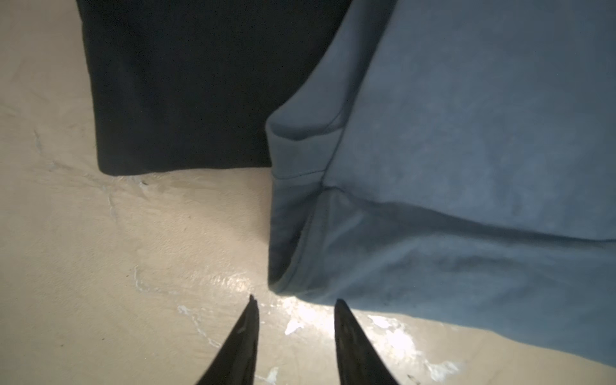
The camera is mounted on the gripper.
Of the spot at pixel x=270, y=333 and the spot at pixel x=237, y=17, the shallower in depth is the spot at pixel x=237, y=17.
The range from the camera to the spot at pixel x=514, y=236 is 11.4 centimetres.
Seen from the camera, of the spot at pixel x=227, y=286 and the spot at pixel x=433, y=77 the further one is the spot at pixel x=227, y=286.
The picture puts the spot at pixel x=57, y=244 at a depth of 14.8 centimetres.
